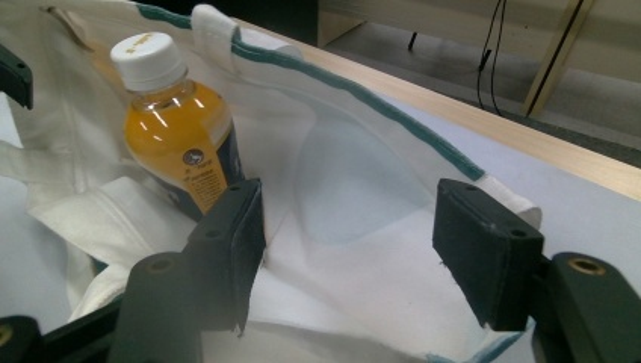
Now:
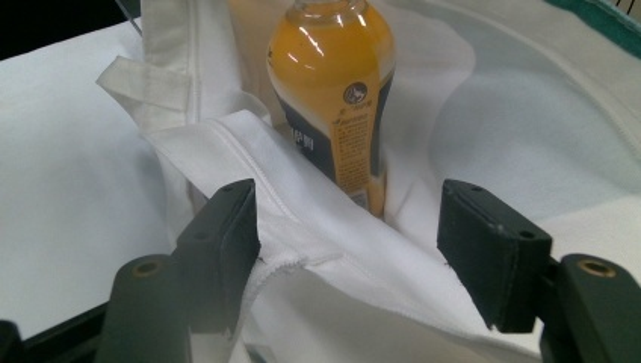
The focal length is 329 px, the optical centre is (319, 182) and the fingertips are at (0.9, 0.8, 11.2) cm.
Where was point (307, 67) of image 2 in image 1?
[157, 139]
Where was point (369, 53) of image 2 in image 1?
[198, 126]
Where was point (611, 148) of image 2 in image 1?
[404, 176]
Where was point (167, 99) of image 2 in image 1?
[52, 175]
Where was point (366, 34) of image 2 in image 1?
[196, 111]
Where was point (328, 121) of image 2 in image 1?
[180, 179]
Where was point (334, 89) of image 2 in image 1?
[177, 156]
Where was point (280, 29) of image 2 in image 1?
[129, 115]
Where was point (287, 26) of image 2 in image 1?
[134, 112]
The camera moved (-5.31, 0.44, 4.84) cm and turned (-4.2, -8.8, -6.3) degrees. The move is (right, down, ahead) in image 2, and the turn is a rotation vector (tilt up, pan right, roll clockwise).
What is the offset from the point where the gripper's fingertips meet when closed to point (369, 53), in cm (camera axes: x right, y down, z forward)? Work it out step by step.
Match in image 1: (198, 126)
Lens distortion: small
Corrected for the turn = (198, 126) rotated by (4.2, 8.8, 6.3) degrees = (259, 94)
Disparity in x = 259 − 369 = -110 px
Pixels from centre = 259 − 319 = -60 px
Depth = (focal length × move right − pixels from centre × move ahead) / disparity = (329 × (-5.31) − (-60) × 4.84) / (-110) = (-1746.99 − (-290.4)) / (-110) = -1456.59 / (-110) = 13.2 cm
Right of the camera = (x − centre x) × depth / focal length = (369 − 319) × 13.2 / 329 = 2.0 cm
Down from the camera = (y − centre y) × depth / focal length = (53 − 182) × 13.2 / 329 = -5.2 cm
From the fingertips = (right, down, depth) − fingertips = (2.0, -5.2, 13.2) − (0.9, 0.8, 11.2) = (1.1, -6.0, 2.0) cm
Between the fingers? no
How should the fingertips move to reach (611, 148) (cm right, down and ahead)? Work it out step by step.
Match in image 1: (404, 176)
Lens distortion: small
Corrected for the turn = (404, 176) rotated by (4.2, 8.8, 6.3) degrees = (462, 164)
Disparity in x = 462 − 611 = -149 px
Pixels from centre = 462 − 319 = 143 px
Depth = (focal length × move right − pixels from centre × move ahead) / disparity = (329 × (-5.31) − 143 × 4.84) / (-149) = (-1746.99 − 692.12) / (-149) = -2439.11 / (-149) = 16.4 cm
Right of the camera = (x − centre x) × depth / focal length = (611 − 319) × 16.4 / 329 = 14.6 cm
Down from the camera = (y − centre y) × depth / focal length = (148 − 182) × 16.4 / 329 = -1.7 cm
From the fingertips = (right, down, depth) − fingertips = (14.6, -1.7, 16.4) − (0.9, 0.8, 11.2) = (13.7, -2.5, 5.2) cm
Between the fingers? no
